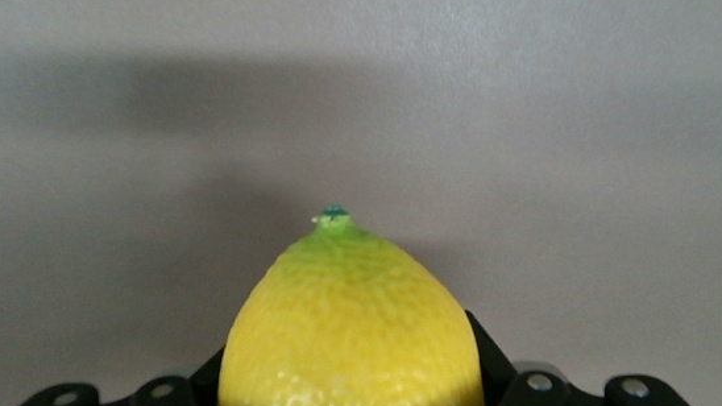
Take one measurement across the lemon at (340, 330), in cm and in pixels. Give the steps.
True span: about 5.3 cm
Edges: (231, 330), (471, 330)
Span in the image = 471 - 231 = 240 px
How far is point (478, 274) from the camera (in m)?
0.221
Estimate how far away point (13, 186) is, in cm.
19.7
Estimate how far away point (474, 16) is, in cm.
20.4
